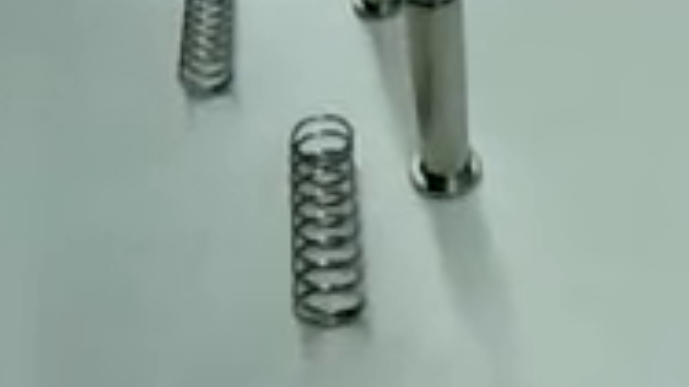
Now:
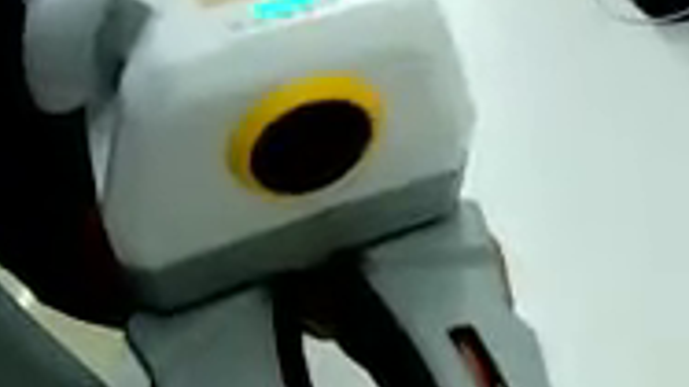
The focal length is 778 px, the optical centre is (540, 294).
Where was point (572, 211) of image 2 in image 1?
out of view
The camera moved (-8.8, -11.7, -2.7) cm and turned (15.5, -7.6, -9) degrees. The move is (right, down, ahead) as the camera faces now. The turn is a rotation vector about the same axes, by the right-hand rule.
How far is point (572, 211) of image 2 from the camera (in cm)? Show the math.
Same point in image 1: out of view, so can't triangulate
Depth by eye ≈ 40.6 cm
